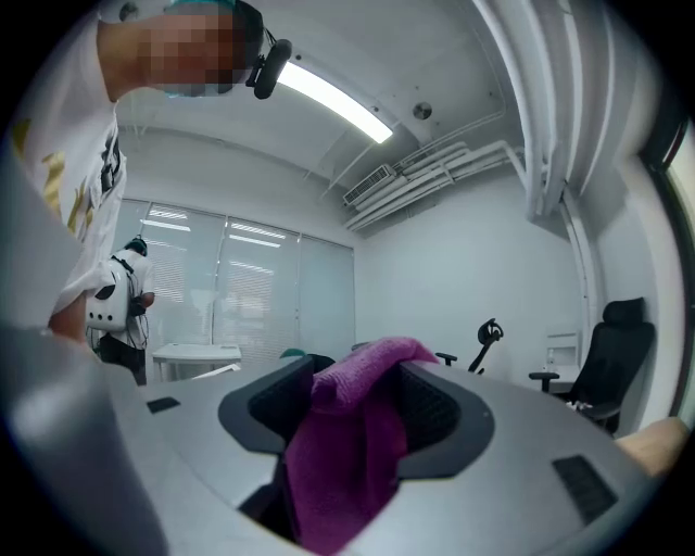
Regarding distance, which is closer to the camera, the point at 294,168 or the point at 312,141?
the point at 312,141

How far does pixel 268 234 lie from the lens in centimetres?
215.8

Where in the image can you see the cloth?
(348, 456)

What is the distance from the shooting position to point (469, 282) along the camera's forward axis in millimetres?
1666

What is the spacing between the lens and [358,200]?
2397 mm

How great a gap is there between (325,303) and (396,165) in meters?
2.298

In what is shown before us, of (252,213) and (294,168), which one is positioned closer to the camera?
(252,213)

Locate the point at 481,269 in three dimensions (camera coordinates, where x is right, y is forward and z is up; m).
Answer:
(1.479, 1.581, 0.090)

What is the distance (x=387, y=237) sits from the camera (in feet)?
8.926

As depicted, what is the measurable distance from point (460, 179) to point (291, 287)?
9.296 ft

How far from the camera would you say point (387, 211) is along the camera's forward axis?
2423 mm

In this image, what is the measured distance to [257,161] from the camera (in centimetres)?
209.3

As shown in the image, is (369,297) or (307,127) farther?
(369,297)

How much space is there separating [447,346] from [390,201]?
2143 mm

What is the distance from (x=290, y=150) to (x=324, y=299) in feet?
7.661

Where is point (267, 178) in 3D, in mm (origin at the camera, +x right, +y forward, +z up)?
(-1316, 2179, 1557)

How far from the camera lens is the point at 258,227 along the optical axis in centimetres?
207.3

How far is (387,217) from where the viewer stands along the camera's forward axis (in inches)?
110.50
